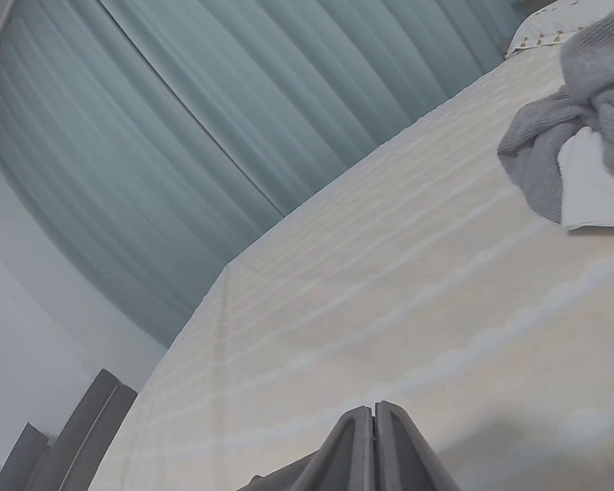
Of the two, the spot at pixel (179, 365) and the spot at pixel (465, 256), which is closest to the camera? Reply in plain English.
From the camera's viewpoint, the closer of the spot at pixel (179, 365) and the spot at pixel (465, 256) is the spot at pixel (465, 256).
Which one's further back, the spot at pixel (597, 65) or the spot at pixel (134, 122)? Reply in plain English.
Depth comparison of the spot at pixel (597, 65) and the spot at pixel (134, 122): the farther is the spot at pixel (134, 122).
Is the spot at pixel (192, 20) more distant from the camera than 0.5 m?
yes
